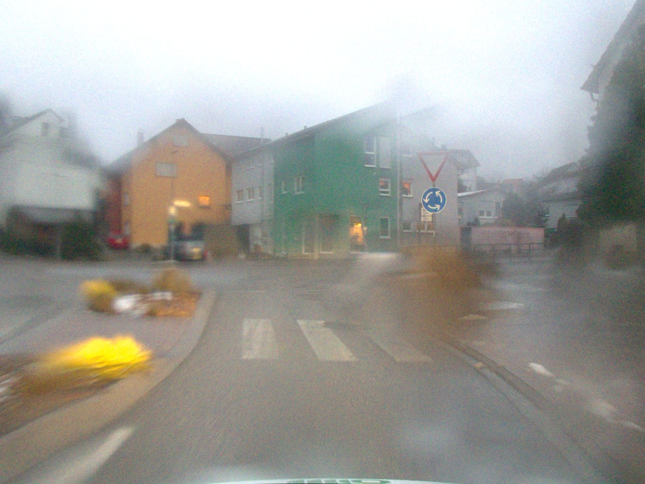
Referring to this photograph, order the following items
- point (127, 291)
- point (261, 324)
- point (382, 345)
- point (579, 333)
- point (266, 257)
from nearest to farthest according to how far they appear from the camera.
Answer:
1. point (382, 345)
2. point (579, 333)
3. point (261, 324)
4. point (127, 291)
5. point (266, 257)

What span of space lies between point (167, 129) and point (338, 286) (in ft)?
134

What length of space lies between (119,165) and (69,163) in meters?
18.4

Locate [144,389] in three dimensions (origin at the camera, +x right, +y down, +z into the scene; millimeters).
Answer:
(-1760, 1381, 6378)

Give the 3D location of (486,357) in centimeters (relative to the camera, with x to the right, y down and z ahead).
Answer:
(215, 144, 861)

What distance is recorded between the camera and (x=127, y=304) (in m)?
12.7

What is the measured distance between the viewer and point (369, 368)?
25.9 ft

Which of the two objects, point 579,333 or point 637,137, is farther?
point 637,137

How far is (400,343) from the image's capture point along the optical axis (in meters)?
9.62

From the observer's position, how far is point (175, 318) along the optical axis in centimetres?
1221

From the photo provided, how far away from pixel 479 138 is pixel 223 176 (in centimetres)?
4679

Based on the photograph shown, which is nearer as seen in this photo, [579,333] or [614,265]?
[579,333]

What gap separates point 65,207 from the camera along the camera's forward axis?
4186 cm

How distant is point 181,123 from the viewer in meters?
58.2

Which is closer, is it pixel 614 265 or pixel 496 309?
pixel 496 309

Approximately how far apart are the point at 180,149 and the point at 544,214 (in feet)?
108

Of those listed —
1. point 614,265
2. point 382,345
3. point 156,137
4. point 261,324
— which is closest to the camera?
point 382,345

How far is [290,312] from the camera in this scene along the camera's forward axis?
13.7 meters

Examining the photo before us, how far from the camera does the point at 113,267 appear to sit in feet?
45.9

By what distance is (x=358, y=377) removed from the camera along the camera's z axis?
289 inches

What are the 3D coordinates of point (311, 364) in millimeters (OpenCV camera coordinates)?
(-135, 1428, 7997)

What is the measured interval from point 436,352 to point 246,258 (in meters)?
37.4

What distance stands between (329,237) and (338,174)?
162 inches
